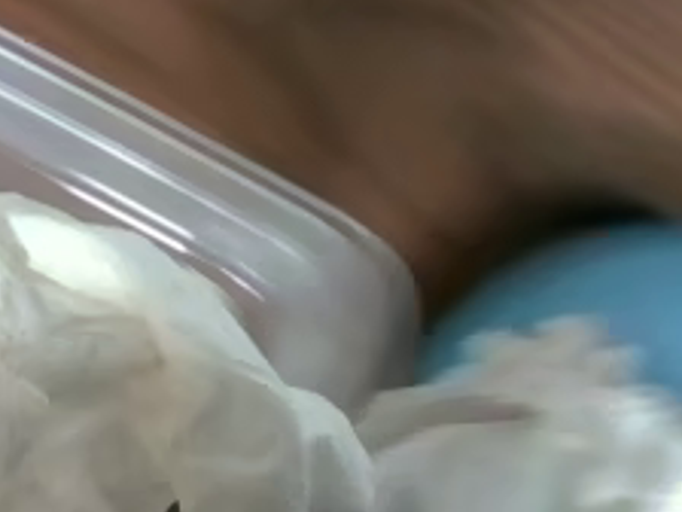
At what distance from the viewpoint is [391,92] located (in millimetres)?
337

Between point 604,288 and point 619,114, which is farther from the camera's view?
point 619,114

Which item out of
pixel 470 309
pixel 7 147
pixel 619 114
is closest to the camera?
pixel 7 147

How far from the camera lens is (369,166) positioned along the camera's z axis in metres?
0.332

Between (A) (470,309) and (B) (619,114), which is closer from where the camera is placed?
(A) (470,309)

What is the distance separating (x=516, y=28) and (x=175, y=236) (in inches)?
5.51

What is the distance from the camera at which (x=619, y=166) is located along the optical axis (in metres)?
0.353

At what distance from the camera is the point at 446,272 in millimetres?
334

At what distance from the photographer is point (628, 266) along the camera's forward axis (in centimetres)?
30.7

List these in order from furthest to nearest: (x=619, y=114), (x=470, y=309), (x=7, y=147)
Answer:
(x=619, y=114) → (x=470, y=309) → (x=7, y=147)

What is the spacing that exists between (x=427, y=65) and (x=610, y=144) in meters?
0.069

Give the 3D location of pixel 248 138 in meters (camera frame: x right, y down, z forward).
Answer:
(-0.031, -0.039, 0.324)

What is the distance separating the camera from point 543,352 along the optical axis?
12.21 inches

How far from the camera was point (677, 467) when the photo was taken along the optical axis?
0.335 m

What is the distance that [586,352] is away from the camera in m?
0.320

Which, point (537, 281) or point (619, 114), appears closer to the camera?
point (537, 281)

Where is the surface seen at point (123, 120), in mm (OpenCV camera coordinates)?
(-71, -44, 314)

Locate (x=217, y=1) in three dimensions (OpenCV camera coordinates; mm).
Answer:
(-42, -86, 327)

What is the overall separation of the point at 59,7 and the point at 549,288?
0.586ft

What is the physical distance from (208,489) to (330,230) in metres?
0.252

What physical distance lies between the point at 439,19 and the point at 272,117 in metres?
0.069

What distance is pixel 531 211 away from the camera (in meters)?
0.343

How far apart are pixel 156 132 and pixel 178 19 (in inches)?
1.56
